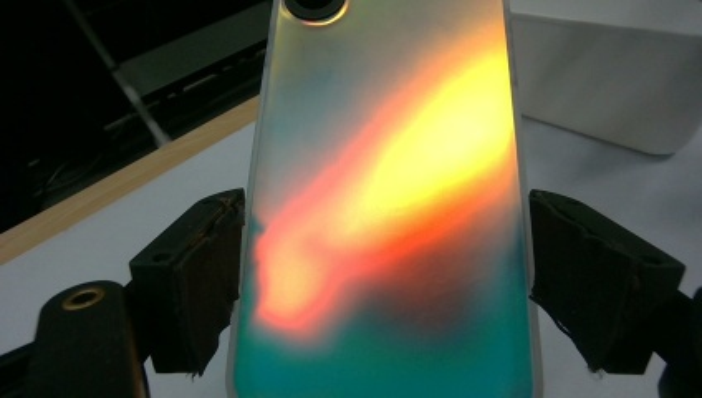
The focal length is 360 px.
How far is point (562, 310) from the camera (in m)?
0.078
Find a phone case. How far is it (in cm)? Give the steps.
Position in the image: (383, 304)
Edges: (250, 198), (522, 198)
Span in the image = 522 - 250 = 272 px
Real span ~ 6.3 cm
Depth = focal length * real span / span in the image = 360 * 6.3 / 272 = 8.3 cm
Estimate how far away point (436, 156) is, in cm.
8.4
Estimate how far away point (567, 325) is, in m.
0.077
